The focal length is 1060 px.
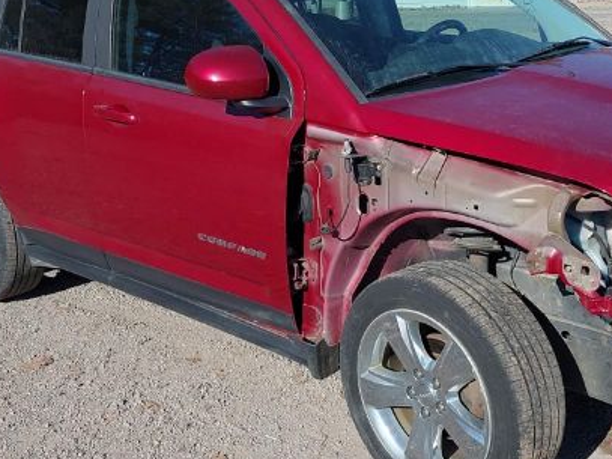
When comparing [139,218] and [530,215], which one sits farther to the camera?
[139,218]

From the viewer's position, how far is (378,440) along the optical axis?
12.5 ft

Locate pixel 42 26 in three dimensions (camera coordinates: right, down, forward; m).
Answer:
(-1.22, -0.95, 5.02)

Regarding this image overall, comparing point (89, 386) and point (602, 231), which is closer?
point (602, 231)

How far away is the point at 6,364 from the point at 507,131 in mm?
2853

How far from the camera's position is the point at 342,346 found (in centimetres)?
385

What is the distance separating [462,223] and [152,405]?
5.78 ft

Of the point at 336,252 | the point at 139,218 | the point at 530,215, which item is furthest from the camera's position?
the point at 139,218

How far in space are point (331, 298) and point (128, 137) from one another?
116 centimetres

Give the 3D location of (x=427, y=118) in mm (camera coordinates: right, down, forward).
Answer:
(406, -370, 3512)

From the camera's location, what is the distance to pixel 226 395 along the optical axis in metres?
4.66

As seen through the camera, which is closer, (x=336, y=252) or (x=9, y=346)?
(x=336, y=252)

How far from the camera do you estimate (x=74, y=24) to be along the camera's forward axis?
4.81 metres

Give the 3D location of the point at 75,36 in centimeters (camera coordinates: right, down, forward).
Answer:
(-102, -86, 479)

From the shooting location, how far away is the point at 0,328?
18.2 ft

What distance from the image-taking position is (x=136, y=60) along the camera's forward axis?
450 cm

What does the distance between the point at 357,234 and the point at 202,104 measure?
2.80 feet

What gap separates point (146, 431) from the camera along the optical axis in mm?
4389

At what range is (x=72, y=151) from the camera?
4.80 meters

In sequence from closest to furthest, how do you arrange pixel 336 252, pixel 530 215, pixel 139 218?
pixel 530 215 → pixel 336 252 → pixel 139 218

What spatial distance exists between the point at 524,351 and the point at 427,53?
1340mm

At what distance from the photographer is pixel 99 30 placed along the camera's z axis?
4.65 metres

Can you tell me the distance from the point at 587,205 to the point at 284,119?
3.86 ft
